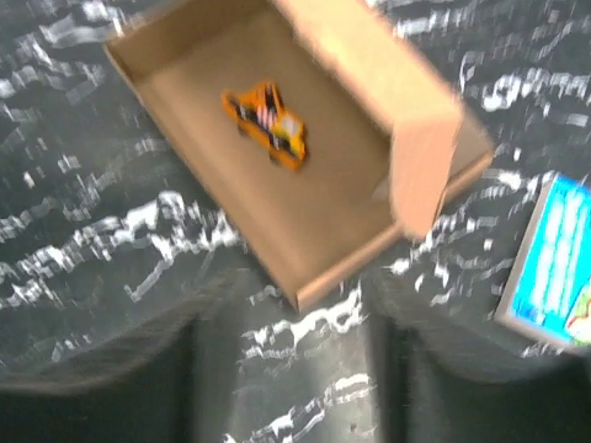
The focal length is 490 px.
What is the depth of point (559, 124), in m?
0.442
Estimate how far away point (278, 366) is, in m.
0.368
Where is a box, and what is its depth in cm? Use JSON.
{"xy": [304, 170], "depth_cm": 41.5}
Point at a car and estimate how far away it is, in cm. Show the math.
Location: (267, 127)
Edges: (247, 93), (301, 167)
Span in the image = sqrt((301 - 247)^2 + (167 - 93)^2) = 92 px
Actual span ≈ 8.1 cm
Distance = focal length * actual span / span in the image = 490 * 8.1 / 92 = 43.1 cm
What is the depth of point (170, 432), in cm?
8.0
